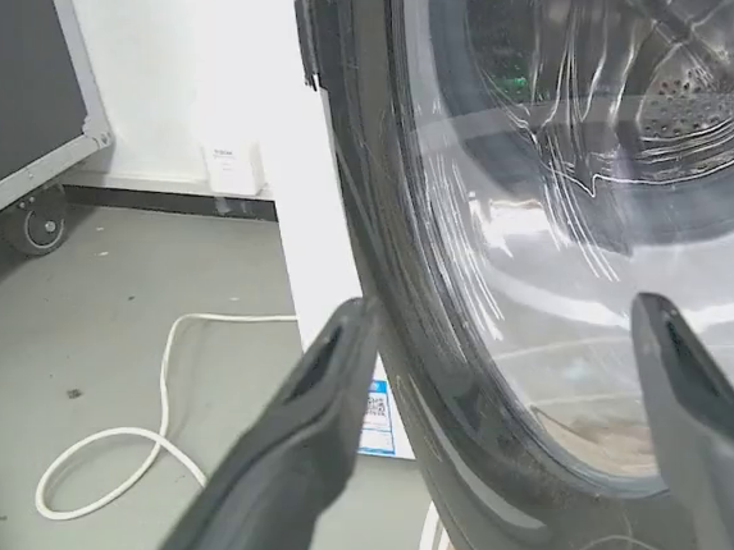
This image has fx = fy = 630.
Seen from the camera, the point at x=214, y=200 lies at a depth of 130 cm.
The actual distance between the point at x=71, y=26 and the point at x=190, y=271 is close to 45 cm.
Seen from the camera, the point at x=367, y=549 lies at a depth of 63 cm.
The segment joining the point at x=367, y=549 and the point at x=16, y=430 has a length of 48 cm.
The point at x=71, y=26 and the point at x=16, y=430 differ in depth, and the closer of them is the point at x=16, y=430.
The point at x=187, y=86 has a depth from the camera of 118 cm.
